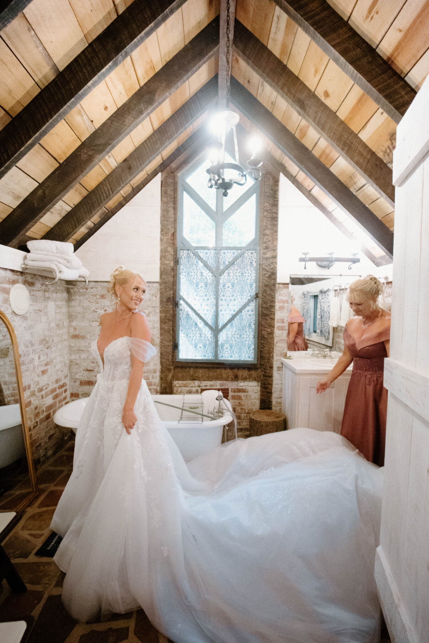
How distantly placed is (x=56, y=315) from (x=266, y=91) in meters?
3.01

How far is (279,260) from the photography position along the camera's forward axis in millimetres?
3527

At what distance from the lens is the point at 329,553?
148 cm

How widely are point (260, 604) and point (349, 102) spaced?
2889 mm

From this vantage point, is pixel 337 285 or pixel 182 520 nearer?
pixel 182 520

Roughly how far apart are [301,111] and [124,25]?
121cm

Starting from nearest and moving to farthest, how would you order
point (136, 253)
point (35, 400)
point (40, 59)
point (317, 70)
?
1. point (40, 59)
2. point (317, 70)
3. point (35, 400)
4. point (136, 253)

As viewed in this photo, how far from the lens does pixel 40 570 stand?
5.96 feet

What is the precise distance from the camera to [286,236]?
11.5ft

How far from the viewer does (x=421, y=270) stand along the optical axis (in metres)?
0.80

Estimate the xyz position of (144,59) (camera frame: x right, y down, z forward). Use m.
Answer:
(-0.47, -1.77, 2.01)

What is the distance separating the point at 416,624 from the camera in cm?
75

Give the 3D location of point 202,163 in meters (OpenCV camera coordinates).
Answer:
(-0.15, -1.89, 3.55)

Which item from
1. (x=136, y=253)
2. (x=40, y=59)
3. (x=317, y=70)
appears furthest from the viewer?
(x=136, y=253)

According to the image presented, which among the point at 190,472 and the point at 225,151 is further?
the point at 225,151

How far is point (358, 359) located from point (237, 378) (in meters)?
1.61

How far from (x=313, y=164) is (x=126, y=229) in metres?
2.14

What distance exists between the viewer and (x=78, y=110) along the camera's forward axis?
2.00 m

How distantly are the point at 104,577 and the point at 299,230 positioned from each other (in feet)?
11.4

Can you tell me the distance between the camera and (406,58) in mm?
1478

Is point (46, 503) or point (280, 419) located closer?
point (46, 503)

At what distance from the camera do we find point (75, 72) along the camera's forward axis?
66.3 inches

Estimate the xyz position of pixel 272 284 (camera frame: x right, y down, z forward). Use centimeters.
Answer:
(69, -45, 354)
